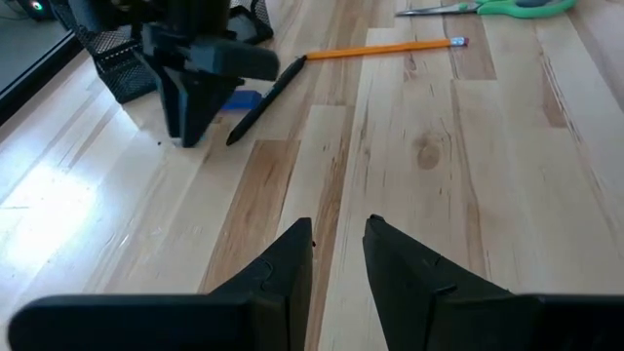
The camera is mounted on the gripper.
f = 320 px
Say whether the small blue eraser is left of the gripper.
Yes
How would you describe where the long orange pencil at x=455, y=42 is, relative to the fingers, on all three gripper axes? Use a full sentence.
To bring the fingertips to the long orange pencil at x=455, y=42, the gripper must move 5.5 inches right, 3.1 inches up and 10.6 inches forward.
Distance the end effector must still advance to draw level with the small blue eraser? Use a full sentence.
In the gripper's forward direction, the gap from the tips to the small blue eraser measures 9.1 inches.
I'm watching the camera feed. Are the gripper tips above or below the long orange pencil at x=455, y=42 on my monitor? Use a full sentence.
The gripper tips appear below the long orange pencil at x=455, y=42 in the image.
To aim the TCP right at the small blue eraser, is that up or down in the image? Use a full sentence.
Judging by the wrist camera, the tool tip reaches alignment with the small blue eraser by moving up.
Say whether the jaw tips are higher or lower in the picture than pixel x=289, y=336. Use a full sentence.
The jaw tips are higher in the picture.
